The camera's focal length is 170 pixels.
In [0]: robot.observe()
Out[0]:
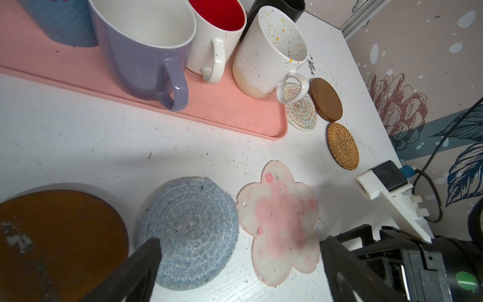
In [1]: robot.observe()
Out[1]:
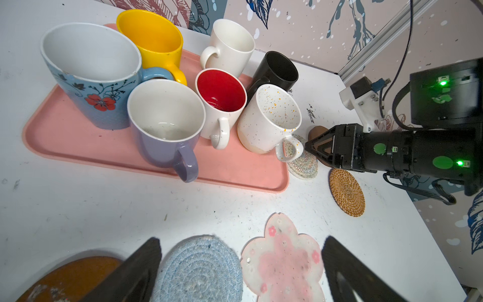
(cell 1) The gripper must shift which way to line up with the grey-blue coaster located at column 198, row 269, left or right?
left
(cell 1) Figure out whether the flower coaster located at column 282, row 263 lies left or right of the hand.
right
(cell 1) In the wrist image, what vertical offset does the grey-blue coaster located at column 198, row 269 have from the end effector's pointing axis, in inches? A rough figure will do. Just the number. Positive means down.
5
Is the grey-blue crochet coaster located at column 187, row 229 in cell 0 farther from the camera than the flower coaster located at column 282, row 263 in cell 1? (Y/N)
N
